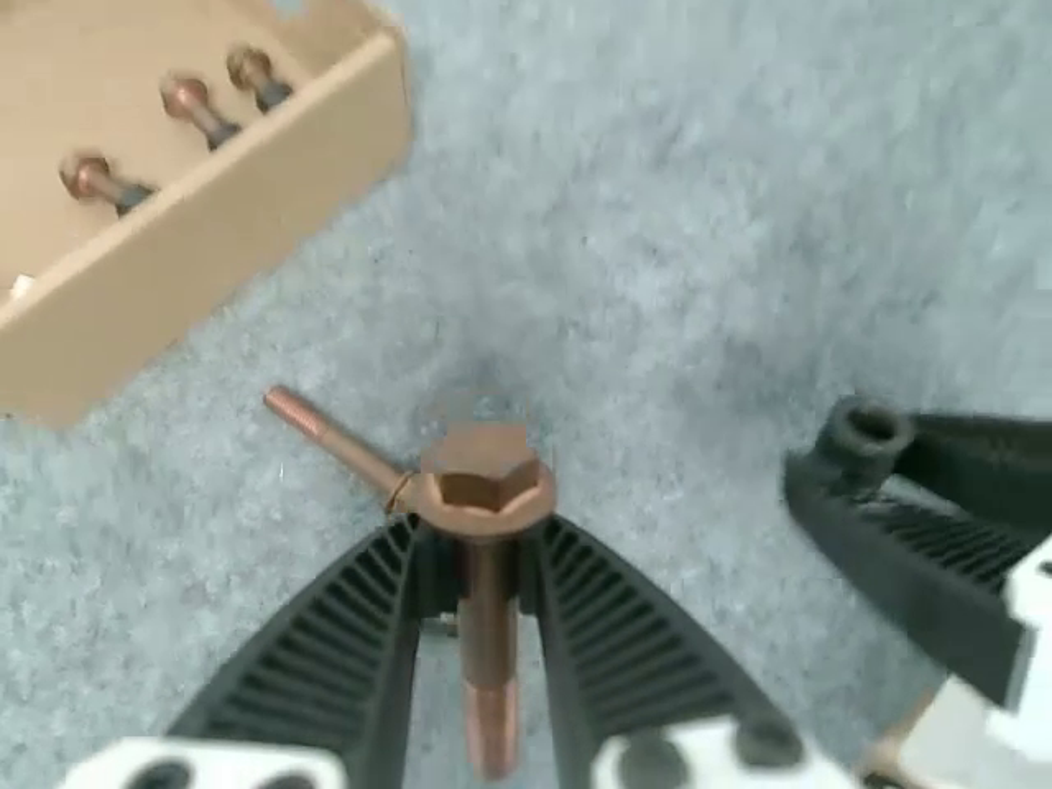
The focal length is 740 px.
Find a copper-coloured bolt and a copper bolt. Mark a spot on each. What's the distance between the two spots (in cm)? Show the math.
Copper-coloured bolt: at (250, 66), depth ≈ 32.8 cm
Copper bolt: at (484, 489), depth ≈ 11.2 cm
Offset in the image plane ≈ 19.5 cm
Depth offset = 32.8 − 11.2 = 21.6 cm
Straight-line distance = √(offset in the image plane² + depth offset²) = √(19.5² + 21.6²) = 29.1 cm
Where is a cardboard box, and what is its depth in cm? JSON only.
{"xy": [122, 286], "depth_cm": 25.4}
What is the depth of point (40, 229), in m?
0.31
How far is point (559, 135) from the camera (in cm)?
35.0
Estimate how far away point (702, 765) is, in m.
0.07
